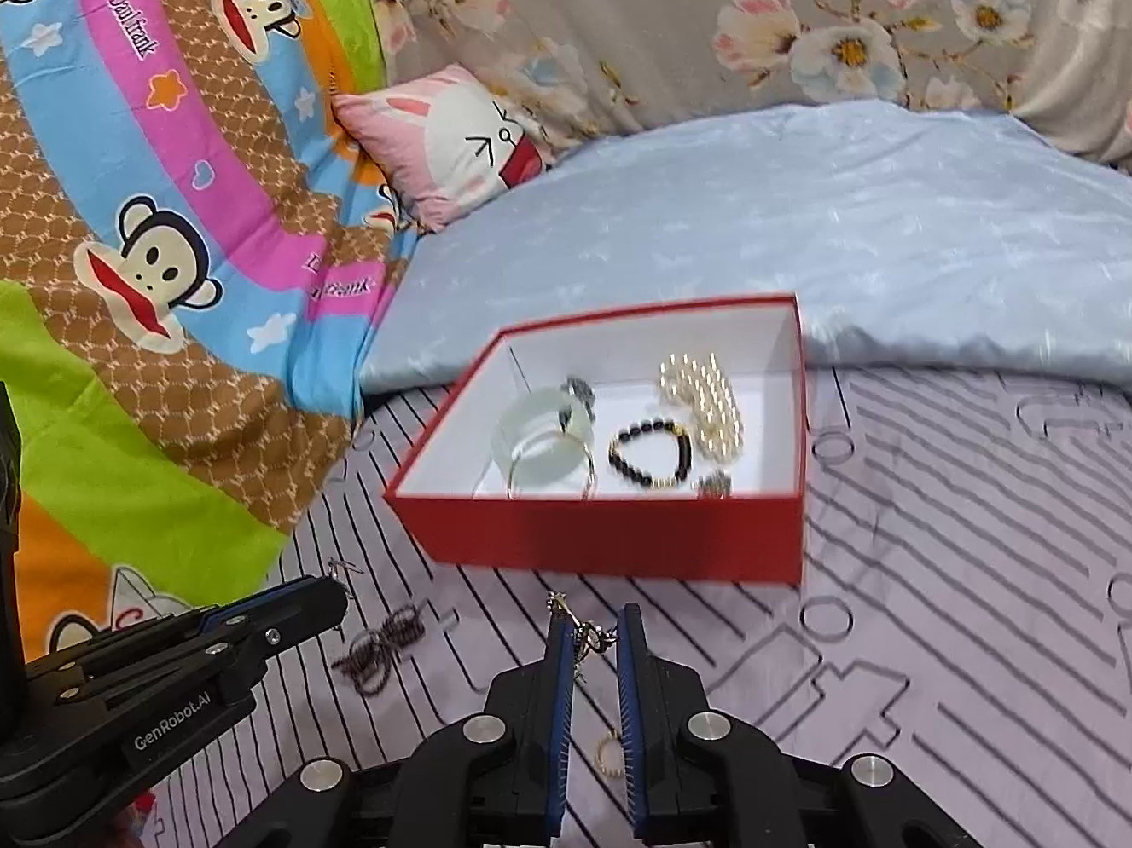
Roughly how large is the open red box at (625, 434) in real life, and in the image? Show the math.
Actual size ~ 24.5 cm
Edge pixels: (424, 429), (805, 439)
Size in the image = sqrt((805 - 424)**2 + (439 - 429)**2) = 381 px
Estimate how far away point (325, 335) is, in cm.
54.0
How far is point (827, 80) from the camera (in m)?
0.710
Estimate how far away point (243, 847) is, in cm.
4.7
